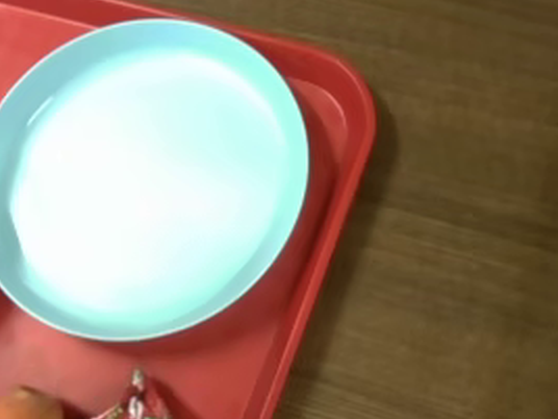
### Wider than 30 cm? I mean the plate located at (x=140, y=171). Reply YES or NO.
NO.

### The plate located at (x=140, y=171) is how far from the camera? Answer in cm. Number only.
37.7

